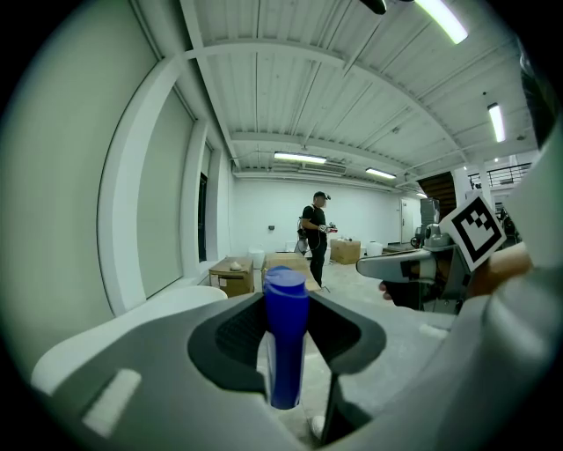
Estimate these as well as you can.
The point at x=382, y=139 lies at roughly 86 in from the camera.
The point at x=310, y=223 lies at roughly 76 in from the camera.
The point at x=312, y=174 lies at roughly 144 in from the camera.
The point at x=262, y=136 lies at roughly 90 in from the camera.
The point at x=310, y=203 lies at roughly 161 in from the camera.
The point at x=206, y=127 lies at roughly 58 in from the camera.
